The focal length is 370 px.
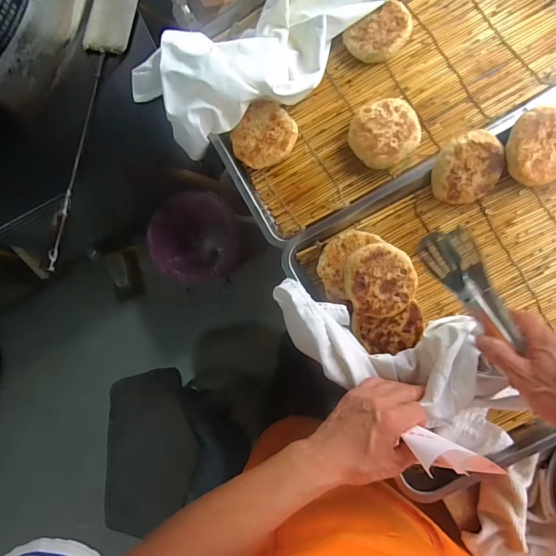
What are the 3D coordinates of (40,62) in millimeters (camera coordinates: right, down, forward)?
(-339, -306, 559)

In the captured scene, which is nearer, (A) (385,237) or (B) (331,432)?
(B) (331,432)

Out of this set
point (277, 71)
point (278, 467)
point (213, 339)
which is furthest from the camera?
point (213, 339)

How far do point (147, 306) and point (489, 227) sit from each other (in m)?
1.093

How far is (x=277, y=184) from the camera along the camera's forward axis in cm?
57.2

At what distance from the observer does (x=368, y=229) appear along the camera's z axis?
0.541 metres

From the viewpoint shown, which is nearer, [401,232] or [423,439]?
[423,439]

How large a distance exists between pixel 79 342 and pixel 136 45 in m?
1.039

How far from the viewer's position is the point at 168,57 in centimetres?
50.7

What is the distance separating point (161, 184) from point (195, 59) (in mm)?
606

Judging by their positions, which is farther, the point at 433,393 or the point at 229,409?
the point at 229,409

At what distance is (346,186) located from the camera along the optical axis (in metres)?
0.558

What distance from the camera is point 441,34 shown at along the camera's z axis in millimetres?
559

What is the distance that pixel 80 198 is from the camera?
1176 mm

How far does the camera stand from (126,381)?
0.920 m

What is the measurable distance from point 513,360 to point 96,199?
47.20 inches

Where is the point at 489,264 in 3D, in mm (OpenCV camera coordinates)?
(298, -18, 522)

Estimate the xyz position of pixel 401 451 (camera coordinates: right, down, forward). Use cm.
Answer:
(13.2, 18.6, 38.9)

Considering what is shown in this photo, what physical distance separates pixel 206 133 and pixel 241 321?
79.5 cm

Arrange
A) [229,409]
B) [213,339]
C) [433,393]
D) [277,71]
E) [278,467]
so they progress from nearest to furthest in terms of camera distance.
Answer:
[278,467]
[433,393]
[277,71]
[229,409]
[213,339]

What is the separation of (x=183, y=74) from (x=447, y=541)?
2.238ft

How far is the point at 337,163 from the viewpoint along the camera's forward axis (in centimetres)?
56.3

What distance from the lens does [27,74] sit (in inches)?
21.74
